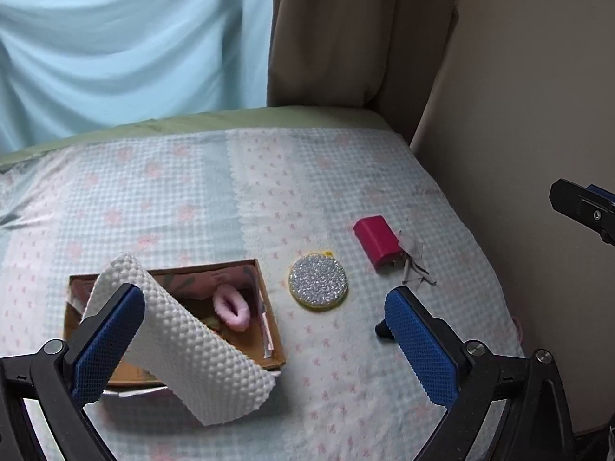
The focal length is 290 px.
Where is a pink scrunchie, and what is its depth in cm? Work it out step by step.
Pixel: (231, 306)
Edges: (215, 289), (248, 326)
Apparent size = sqrt((248 - 215)^2 + (326 - 289)^2) = 50 px
Real size ≈ 7.9 cm
Depth = focal length * real size / apparent size = 290 * 7.9 / 50 = 45.8 cm
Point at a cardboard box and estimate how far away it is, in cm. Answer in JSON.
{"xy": [189, 285], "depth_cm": 43.7}
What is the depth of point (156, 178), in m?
0.656
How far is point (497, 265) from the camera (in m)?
0.637
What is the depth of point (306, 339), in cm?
44.6
